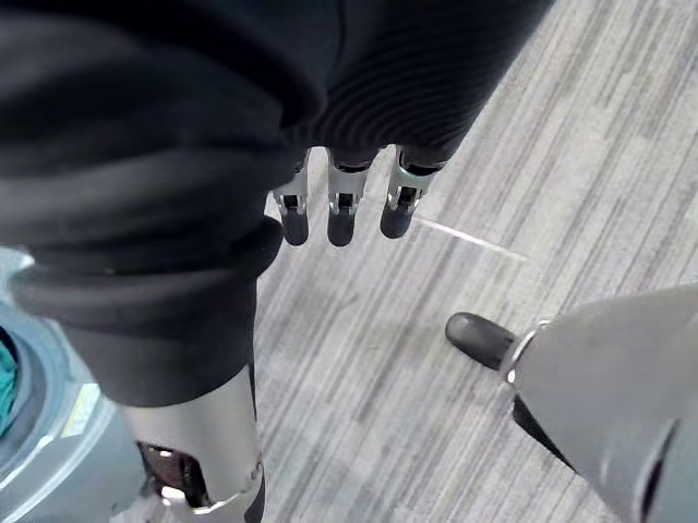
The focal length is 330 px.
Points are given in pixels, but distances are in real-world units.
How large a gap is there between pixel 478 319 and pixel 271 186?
0.55 metres

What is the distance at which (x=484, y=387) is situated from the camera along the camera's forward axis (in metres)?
0.54

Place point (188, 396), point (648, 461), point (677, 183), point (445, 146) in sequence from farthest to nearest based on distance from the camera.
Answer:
point (677, 183)
point (648, 461)
point (445, 146)
point (188, 396)

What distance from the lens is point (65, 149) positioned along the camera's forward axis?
4.0 cm

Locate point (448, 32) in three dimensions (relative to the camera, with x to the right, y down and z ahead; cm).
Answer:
(1.7, -3.9, 5.3)

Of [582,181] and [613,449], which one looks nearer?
[613,449]

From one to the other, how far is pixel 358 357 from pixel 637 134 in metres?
0.59

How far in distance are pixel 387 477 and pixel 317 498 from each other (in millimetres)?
139

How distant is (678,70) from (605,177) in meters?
0.21

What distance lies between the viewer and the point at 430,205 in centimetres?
60.3

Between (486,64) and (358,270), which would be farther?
(358,270)

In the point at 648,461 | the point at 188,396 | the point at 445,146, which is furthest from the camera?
the point at 648,461

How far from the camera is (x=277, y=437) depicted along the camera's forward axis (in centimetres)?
63.7

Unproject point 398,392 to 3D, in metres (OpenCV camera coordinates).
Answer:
(0.103, 0.209, 0.580)

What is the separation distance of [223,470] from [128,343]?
3.4 centimetres

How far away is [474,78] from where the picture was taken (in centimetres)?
6.4

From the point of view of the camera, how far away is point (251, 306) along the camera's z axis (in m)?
0.07

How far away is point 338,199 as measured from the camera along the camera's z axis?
152 mm

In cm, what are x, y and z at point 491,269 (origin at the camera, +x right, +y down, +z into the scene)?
(25.6, -0.8, 55.8)

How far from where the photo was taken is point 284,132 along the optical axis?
58 millimetres

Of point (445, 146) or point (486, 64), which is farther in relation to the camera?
point (445, 146)

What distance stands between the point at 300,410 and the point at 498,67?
64.9cm

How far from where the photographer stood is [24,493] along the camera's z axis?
1.487ft
